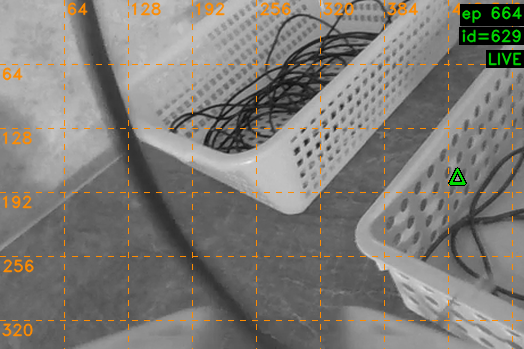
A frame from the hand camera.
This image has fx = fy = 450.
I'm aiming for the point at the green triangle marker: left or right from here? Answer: right
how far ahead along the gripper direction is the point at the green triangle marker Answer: around 18.8 cm
